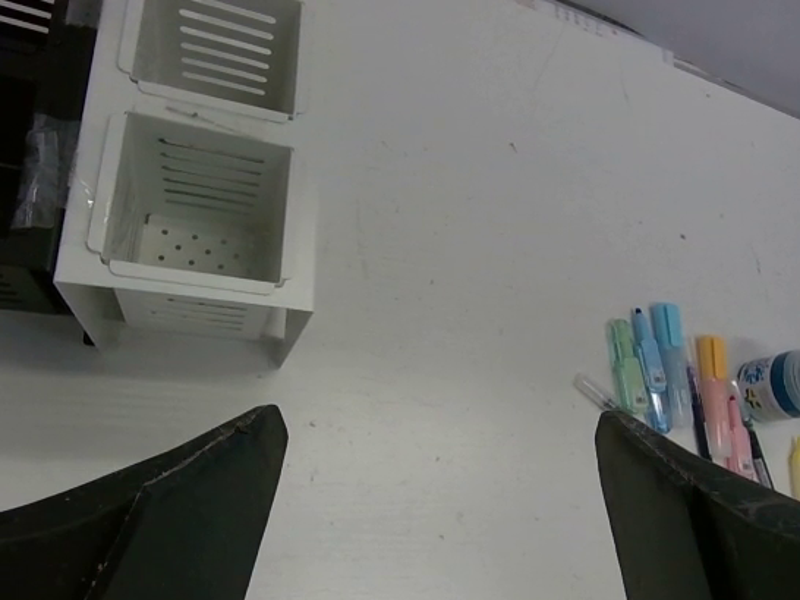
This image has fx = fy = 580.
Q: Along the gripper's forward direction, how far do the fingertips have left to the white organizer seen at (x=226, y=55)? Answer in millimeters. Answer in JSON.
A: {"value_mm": 282}
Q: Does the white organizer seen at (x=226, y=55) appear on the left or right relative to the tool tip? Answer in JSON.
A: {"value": "left"}
